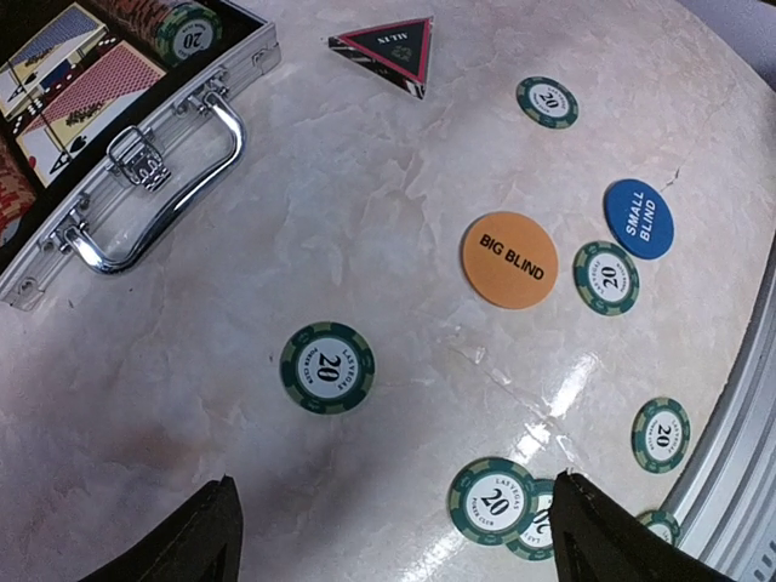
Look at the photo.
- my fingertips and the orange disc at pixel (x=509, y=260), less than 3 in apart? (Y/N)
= N.
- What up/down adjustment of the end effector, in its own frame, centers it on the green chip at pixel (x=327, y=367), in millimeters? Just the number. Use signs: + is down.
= 21
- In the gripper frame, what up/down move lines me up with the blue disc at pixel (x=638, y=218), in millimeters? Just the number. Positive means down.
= -31
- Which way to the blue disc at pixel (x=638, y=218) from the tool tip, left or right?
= right
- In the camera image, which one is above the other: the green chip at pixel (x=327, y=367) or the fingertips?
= The green chip at pixel (x=327, y=367).
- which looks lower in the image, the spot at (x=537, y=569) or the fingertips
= The spot at (x=537, y=569).
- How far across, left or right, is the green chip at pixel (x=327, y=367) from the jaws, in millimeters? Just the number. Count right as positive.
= -27
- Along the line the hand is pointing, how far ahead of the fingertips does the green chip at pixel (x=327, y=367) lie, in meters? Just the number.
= 0.085
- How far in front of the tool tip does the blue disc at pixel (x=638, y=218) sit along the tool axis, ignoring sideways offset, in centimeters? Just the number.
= 14.5
